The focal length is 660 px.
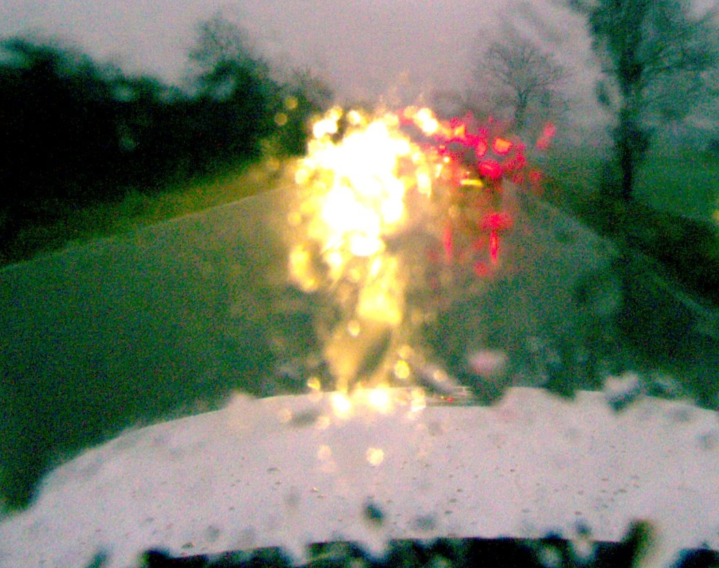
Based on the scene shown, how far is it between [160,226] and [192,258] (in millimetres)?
4205

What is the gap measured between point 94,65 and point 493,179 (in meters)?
16.8

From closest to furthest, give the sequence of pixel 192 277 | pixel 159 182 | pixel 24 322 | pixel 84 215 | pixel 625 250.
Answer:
pixel 24 322 → pixel 192 277 → pixel 625 250 → pixel 84 215 → pixel 159 182

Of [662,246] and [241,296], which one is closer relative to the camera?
[241,296]

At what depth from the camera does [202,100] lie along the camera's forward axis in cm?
3202

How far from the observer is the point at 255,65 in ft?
132

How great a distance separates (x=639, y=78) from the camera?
23.3m

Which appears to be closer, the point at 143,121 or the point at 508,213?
the point at 508,213

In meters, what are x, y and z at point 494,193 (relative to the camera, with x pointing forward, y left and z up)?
(15.64, -3.29, 2.13)

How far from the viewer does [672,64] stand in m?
21.3

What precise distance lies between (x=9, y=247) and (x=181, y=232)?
2.49 meters

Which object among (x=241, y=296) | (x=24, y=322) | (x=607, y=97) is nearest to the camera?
(x=24, y=322)

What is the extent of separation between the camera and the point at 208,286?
7.45m

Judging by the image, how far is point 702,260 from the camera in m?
7.23

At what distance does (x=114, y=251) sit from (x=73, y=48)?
18408 millimetres

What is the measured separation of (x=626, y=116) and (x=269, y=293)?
19.8m

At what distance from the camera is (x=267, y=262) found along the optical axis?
28.8ft

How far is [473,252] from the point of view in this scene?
1597 centimetres

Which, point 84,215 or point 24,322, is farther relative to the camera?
point 84,215

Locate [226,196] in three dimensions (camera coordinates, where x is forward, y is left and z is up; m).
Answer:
(18.56, 3.56, 2.43)

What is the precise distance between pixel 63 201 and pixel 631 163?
60.9ft

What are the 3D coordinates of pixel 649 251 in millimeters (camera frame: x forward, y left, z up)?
(8556, -3882, 397)

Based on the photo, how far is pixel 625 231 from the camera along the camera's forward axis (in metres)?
10.2
